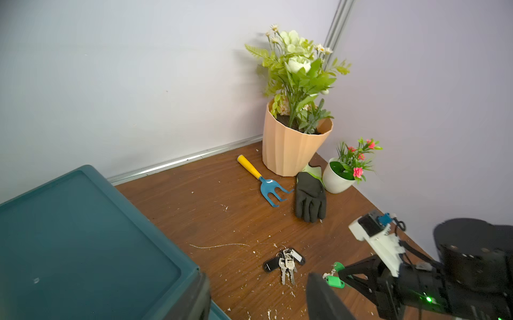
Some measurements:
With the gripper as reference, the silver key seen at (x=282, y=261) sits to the right.
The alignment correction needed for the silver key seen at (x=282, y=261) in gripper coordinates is 6.0 cm right and 27.9 cm down.
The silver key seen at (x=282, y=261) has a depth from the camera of 42.6 cm.
